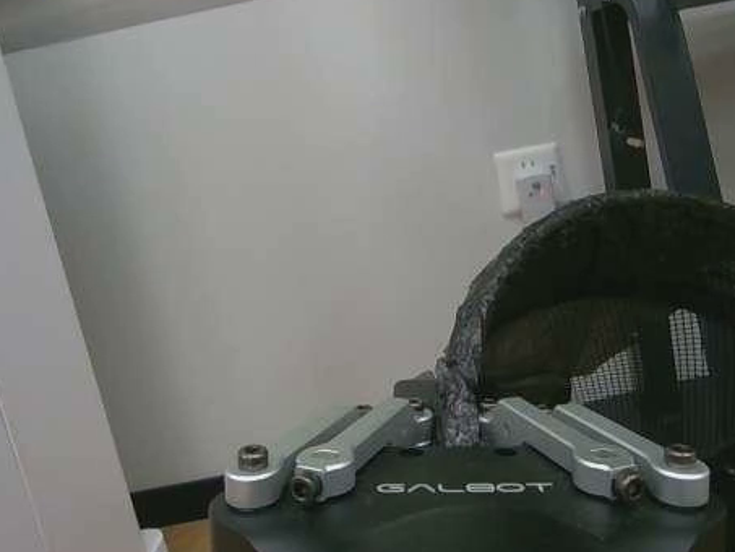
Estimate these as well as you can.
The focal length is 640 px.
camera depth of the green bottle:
No green bottle in view.
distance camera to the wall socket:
31.5 in.
